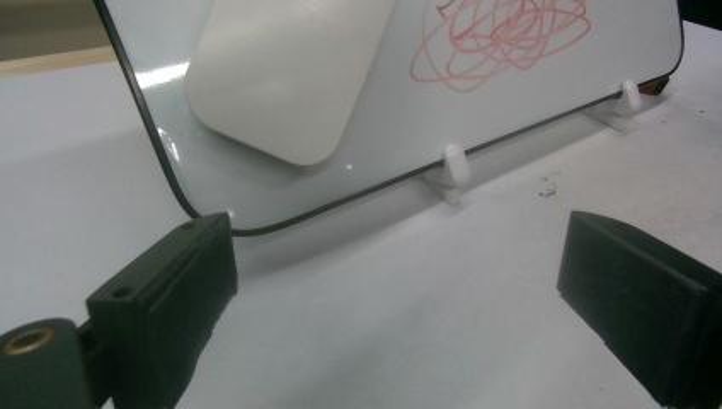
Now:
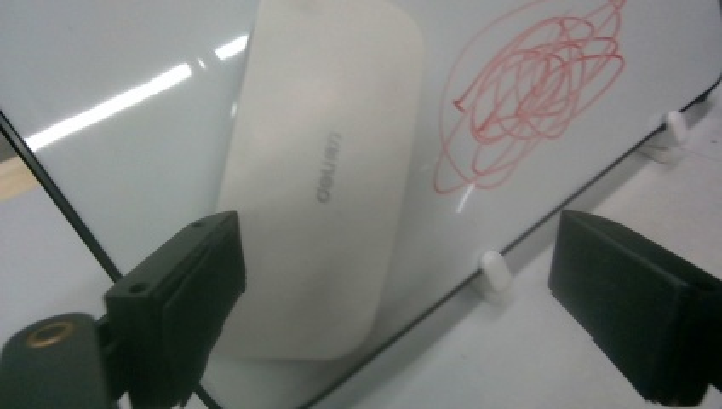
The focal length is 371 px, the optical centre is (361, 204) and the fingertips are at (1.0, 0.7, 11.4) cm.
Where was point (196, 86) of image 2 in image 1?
out of view
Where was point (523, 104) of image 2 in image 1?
[498, 30]
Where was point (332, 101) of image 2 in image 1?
out of view
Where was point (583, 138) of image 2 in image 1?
[548, 78]
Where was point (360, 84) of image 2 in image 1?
out of view
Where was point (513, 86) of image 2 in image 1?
[491, 11]
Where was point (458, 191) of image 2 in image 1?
[431, 84]
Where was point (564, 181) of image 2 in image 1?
[527, 109]
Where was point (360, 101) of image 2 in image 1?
out of view
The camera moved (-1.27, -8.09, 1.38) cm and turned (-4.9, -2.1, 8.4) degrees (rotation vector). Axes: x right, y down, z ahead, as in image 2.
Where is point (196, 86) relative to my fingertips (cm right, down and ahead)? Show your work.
Match in image 1: out of view, so can't triangulate
Depth by eye ≈ 13.0 cm
Right of the camera = (x − centre x) × depth / focal length = (196 − 361) × 13.0 / 371 = -5.8 cm
Down from the camera = (y − centre y) × depth / focal length = (86 − 204) × 13.0 / 371 = -4.1 cm
From the fingertips = (right, down, depth) − fingertips = (-5.8, -4.1, 13.0) − (1.0, 0.7, 11.4) = (-6.8, -4.8, 1.6) cm
Between the fingers? no
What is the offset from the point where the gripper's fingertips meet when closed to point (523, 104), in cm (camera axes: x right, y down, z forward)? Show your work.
Match in image 1: (498, 30)
Lens distortion: small
With the camera's turn undone = (498, 30) rotated by (4.9, 2.1, -8.4) degrees = (490, -34)
Parallax in y = -34 − 104 = -138 px
Pixels from centre = -34 − 204 = -238 px
Depth = (focal length × move down − pixels from centre × move ahead) / parallax = (371 × (-8.09) − (-238) × 1.38) / (-138) = (-3001.39 − (-328.44)) / (-138) = -2672.95 / (-138) = 19.4 cm
Right of the camera = (x − centre x) × depth / focal length = (523 − 361) × 19.4 / 371 = 8.5 cm
Down from the camera = (y − centre y) × depth / focal length = (104 − 204) × 19.4 / 371 = -5.2 cm
From the fingertips = (right, down, depth) − fingertips = (8.5, -5.2, 19.4) − (1.0, 0.7, 11.4) = (7.5, -5.9, 8.0) cm
Between the fingers? no
